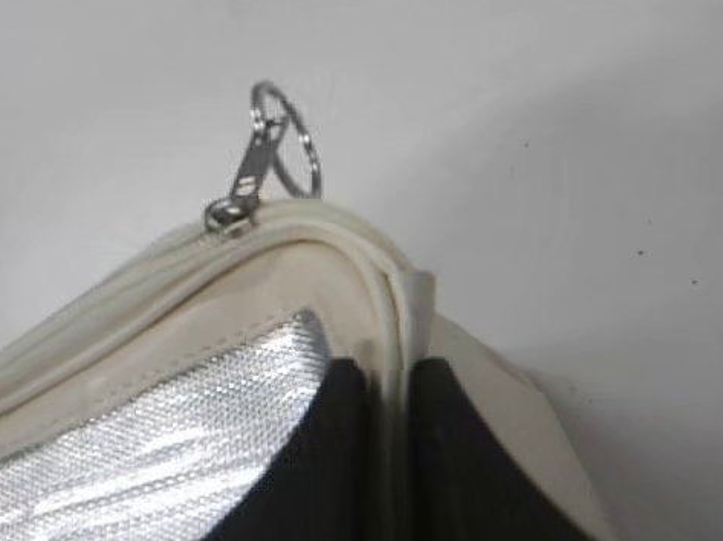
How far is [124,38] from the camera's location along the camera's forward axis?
419 mm

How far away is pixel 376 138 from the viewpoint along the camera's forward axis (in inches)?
12.68

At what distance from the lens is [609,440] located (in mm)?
236

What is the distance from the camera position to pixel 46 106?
1.399ft

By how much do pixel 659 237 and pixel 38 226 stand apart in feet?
0.98

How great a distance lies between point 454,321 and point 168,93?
204 mm

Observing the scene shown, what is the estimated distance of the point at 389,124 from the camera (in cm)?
32.2

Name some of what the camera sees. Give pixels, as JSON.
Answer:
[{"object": "zipper", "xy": [254, 165]}]

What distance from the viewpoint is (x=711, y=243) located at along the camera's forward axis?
0.24 m

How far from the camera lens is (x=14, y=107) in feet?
1.44

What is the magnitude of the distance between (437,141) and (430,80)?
0.103ft

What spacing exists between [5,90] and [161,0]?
0.365ft

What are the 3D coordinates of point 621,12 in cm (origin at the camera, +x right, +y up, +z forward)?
(10.1, 10.0, 28.8)

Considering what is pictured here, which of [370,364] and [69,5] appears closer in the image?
[370,364]

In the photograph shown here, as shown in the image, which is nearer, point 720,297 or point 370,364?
point 370,364

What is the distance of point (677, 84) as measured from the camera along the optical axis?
0.876 feet

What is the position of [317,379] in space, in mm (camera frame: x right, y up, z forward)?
(-7, -17, 116)

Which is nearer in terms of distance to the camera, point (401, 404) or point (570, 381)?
point (401, 404)
